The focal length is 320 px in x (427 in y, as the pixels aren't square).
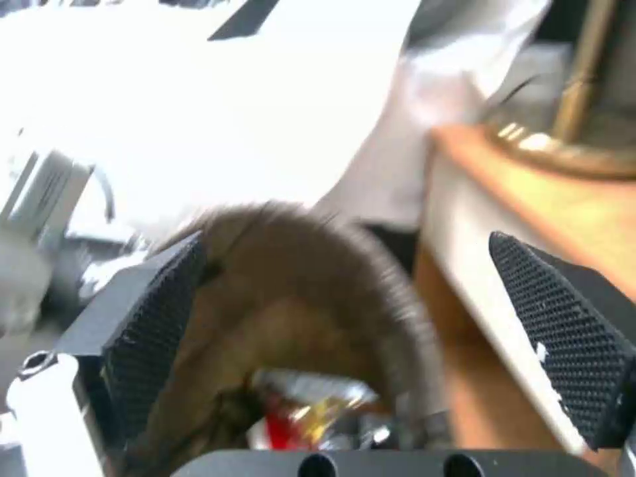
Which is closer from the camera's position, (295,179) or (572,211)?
(572,211)

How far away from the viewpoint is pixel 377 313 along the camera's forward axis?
0.897 ft

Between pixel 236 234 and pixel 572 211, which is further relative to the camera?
pixel 572 211

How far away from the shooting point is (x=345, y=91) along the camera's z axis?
1.481 ft

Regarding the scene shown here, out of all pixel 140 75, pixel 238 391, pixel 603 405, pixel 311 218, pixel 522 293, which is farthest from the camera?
pixel 140 75

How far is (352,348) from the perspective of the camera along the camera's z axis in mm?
312

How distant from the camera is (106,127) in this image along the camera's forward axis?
448mm

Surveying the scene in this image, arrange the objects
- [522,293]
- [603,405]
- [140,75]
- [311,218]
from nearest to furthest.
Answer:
[603,405]
[522,293]
[311,218]
[140,75]

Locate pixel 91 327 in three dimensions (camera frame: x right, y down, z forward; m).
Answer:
(-0.052, 0.015, 0.072)

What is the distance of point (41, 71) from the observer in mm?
446

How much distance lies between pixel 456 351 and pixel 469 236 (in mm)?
307

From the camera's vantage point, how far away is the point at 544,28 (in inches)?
23.47

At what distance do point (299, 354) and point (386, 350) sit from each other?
9.6 cm

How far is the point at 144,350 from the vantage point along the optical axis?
0.265ft

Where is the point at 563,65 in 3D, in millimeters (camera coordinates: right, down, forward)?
(469, -245, 608)

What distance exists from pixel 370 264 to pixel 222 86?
328 millimetres

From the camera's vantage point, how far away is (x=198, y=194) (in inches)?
18.77

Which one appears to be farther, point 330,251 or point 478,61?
point 478,61

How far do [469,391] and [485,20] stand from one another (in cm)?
51.5

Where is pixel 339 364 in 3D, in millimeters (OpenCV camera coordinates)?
(21, 96, 322)

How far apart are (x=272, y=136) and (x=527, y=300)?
0.410 meters

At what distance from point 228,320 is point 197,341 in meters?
0.031

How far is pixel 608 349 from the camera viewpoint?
0.230 ft
